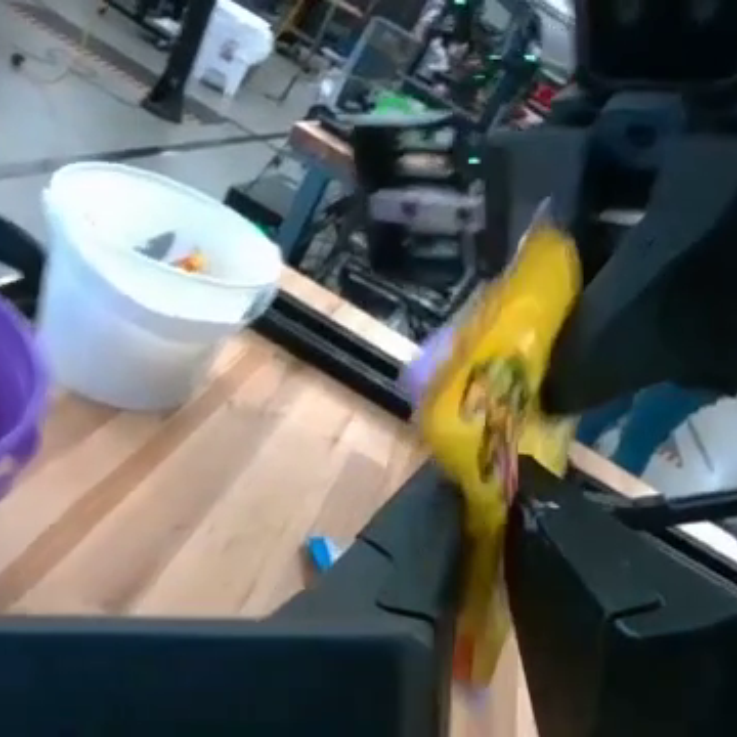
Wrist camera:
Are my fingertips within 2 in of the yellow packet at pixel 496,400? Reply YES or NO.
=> YES.
